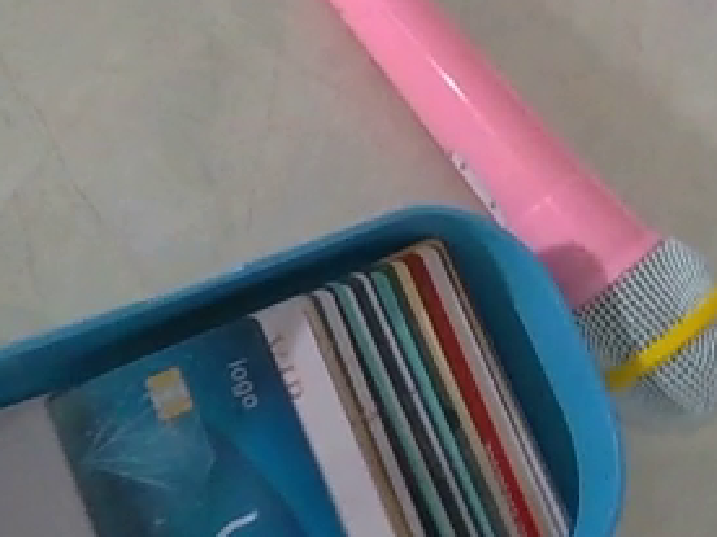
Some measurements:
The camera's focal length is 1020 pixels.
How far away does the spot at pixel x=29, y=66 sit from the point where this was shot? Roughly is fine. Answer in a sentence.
That's 27 cm.
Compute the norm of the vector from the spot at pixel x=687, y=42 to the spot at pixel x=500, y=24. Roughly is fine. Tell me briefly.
Somewhere around 9 cm.
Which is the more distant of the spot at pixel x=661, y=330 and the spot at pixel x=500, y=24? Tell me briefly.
the spot at pixel x=500, y=24
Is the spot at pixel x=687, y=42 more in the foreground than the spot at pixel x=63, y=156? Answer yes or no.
no
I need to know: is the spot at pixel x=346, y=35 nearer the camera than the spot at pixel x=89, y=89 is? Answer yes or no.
no
